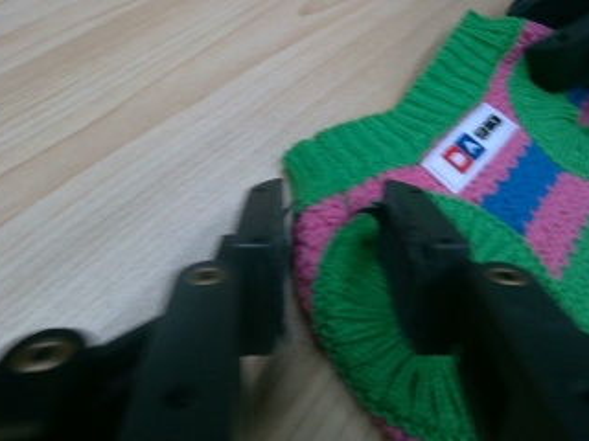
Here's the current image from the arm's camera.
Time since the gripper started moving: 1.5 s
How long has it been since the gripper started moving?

1.5 seconds

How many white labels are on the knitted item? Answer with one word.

One

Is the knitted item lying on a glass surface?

No, it's on a wood-grain surface.

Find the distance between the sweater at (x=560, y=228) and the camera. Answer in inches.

4.2 inches or so.

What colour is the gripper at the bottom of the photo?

The gripper is black.

